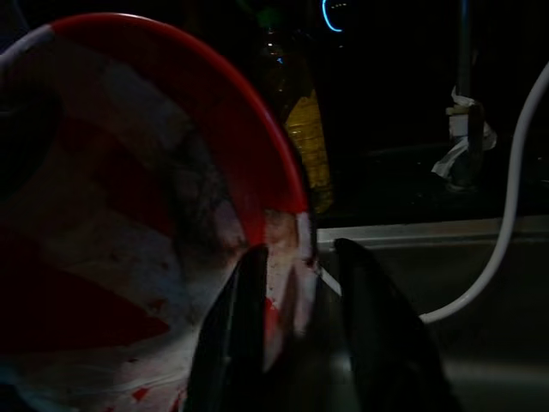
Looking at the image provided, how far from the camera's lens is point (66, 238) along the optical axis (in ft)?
0.540

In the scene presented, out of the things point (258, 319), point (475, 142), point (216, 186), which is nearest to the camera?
point (258, 319)

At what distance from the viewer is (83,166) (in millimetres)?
156

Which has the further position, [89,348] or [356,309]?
[89,348]

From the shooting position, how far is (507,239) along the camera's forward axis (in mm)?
368

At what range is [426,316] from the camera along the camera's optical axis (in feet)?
1.310

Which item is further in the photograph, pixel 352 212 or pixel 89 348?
pixel 352 212

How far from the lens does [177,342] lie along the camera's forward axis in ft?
0.507

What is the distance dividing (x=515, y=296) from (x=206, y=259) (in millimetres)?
388

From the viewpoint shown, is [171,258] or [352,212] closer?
[171,258]

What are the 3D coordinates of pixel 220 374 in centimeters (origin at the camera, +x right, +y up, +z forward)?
(-1.0, -3.3, 6.4)

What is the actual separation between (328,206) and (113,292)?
0.356m

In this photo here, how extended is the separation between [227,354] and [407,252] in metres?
0.390

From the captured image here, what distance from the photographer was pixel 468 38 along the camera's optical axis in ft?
1.190

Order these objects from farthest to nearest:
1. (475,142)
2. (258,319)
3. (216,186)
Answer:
(475,142), (216,186), (258,319)

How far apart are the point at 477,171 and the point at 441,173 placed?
1.40 inches

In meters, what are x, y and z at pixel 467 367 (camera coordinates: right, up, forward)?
(0.238, -0.208, 0.425)

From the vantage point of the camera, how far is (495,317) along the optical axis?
40.2cm

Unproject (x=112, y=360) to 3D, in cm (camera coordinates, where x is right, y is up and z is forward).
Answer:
(-7.2, -7.2, 15.3)

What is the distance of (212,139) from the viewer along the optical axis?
0.141 m

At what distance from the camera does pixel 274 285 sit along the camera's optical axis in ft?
0.376

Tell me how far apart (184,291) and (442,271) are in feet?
1.151

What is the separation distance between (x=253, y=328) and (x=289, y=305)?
0.035 meters
